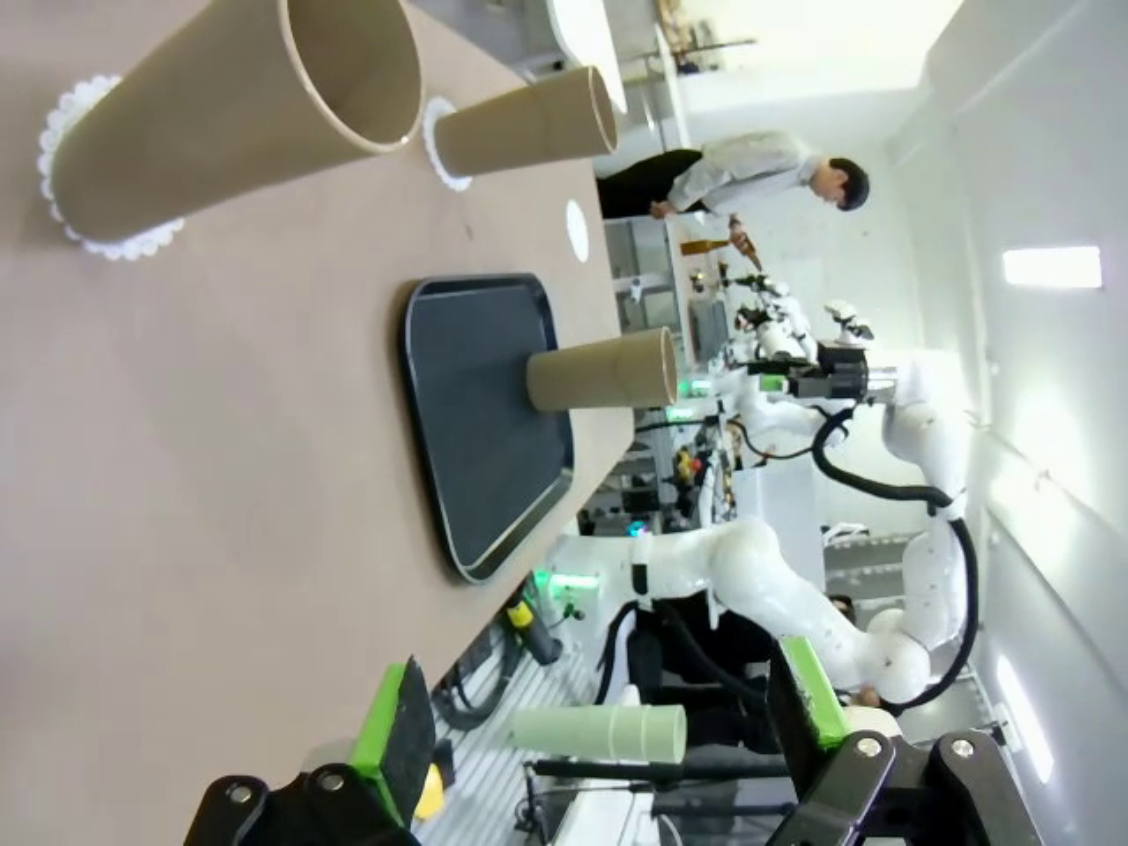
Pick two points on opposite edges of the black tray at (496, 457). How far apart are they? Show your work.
Real span ≈ 26.2 cm
Edge pixels: (466, 277), (512, 550)
Apparent span = sqrt((512 - 466)^2 + (550 - 277)^2) = 277 px
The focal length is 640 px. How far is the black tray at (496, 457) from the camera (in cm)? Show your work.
Depth = focal length * real span / apparent span = 640 * 26.2 / 277 = 60.5 cm
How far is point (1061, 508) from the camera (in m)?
2.396
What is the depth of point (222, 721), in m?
0.276
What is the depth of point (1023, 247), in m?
2.462
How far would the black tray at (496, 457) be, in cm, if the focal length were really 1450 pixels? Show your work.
Depth = focal length * real span / apparent span = 1450 * 26.2 / 277 = 137.1 cm
